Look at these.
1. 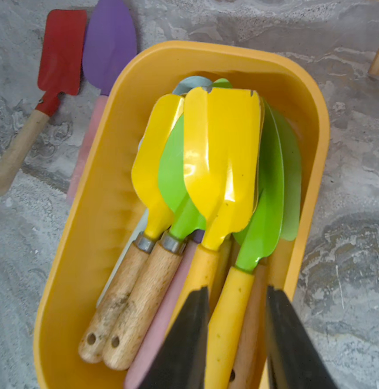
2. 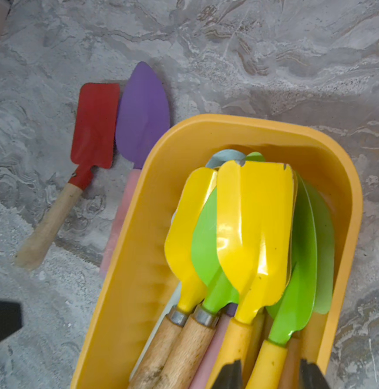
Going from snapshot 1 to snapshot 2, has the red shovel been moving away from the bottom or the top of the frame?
the top
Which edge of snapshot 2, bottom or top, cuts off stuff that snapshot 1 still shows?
bottom
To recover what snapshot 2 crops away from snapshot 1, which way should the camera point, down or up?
down
